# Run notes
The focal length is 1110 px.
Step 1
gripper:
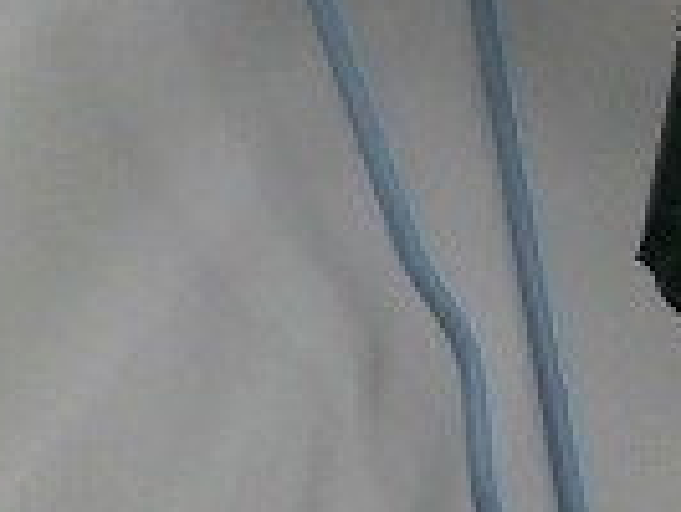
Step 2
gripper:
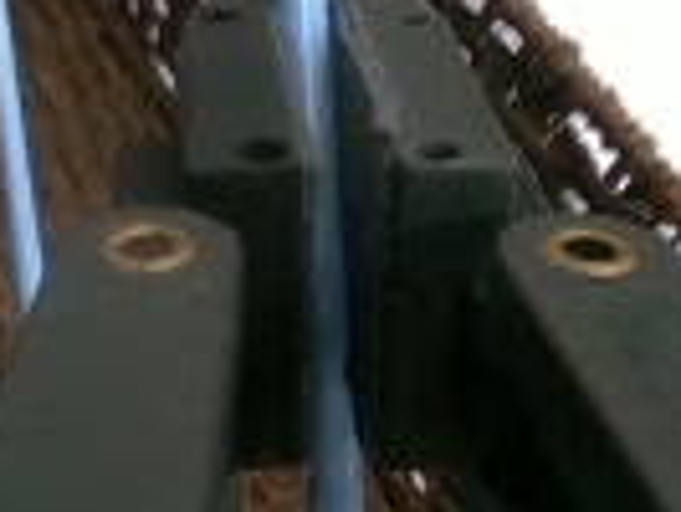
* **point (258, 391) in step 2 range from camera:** 9 cm
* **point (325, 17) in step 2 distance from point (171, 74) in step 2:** 20 cm
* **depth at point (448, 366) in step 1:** 22 cm
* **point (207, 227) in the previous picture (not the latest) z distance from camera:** 21 cm
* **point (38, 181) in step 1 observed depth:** 20 cm
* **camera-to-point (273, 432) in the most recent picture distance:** 10 cm
